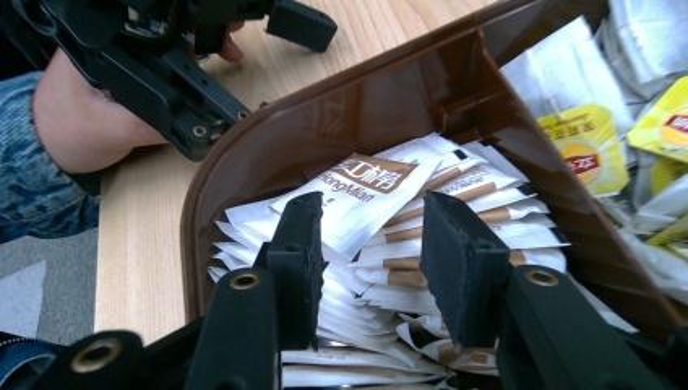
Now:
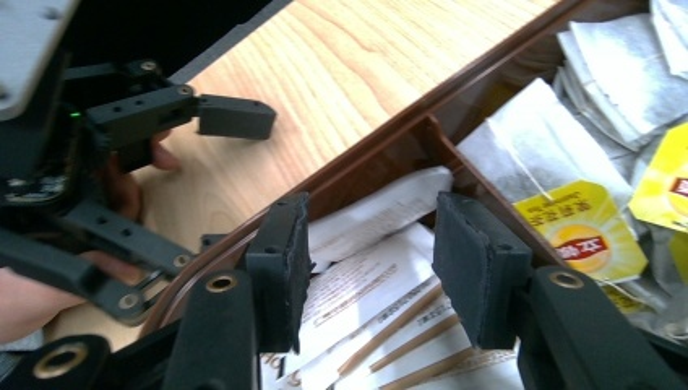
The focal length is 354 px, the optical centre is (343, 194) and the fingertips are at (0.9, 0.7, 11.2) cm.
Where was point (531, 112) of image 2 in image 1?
[565, 44]
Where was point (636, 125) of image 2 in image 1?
[652, 68]
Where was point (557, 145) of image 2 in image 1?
[580, 75]
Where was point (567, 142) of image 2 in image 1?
[589, 73]
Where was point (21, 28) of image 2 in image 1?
out of view
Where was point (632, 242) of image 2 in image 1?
[620, 164]
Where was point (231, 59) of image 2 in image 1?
out of view
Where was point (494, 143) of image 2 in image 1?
[527, 70]
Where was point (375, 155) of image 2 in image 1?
[420, 57]
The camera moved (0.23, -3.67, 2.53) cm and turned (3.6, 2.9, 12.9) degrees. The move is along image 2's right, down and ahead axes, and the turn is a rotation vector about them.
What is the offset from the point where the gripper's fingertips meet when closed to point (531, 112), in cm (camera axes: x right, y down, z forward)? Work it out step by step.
In image 1: (565, 44)
Lens distortion: small
Corrected for the turn = (565, 44) rotated by (-3.6, -2.9, -12.9) degrees = (501, 32)
Parallax in y = 32 - 112 = -80 px
Pixels from centre = 32 - 194 = -162 px
Depth = (focal length · move down - pixels from centre · move ahead) / parallax = (354 · (-3.67) - (-162) · 2.53) / (-80) = (-1299.18 - (-409.86)) / (-80) = -889.32 / (-80) = 11.1 cm
Right of the camera = (x - centre x) · depth / focal length = (531 - 343) · 11.1 / 354 = 5.9 cm
Down from the camera = (y - centre y) · depth / focal length = (112 - 194) · 11.1 / 354 = -2.6 cm
Offset = (right, down, depth) - fingertips = (5.9, -2.6, 11.1) - (0.9, 0.7, 11.2) = (5.0, -3.3, -0.1) cm
Is that point where the fingertips would close? no
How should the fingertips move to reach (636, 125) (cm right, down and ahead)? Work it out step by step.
In image 1: (652, 68)
Lens distortion: small
Corrected for the turn = (652, 68) rotated by (-3.6, -2.9, -12.9) degrees = (584, 37)
Parallax in y = 37 - 125 = -88 px
Pixels from centre = 37 - 194 = -157 px
Depth = (focal length · move down - pixels from centre · move ahead) / parallax = (354 · (-3.67) - (-157) · 2.53) / (-88) = (-1299.18 - (-397.21)) / (-88) = -901.97 / (-88) = 10.2 cm
Right of the camera = (x - centre x) · depth / focal length = (636 - 343) · 10.2 / 354 = 8.4 cm
Down from the camera = (y - centre y) · depth / focal length = (125 - 194) · 10.2 / 354 = -2.0 cm
Offset = (right, down, depth) - fingertips = (8.4, -2.0, 10.2) - (0.9, 0.7, 11.2) = (7.5, -2.7, -1.0) cm
Is that point where the fingertips would close? no
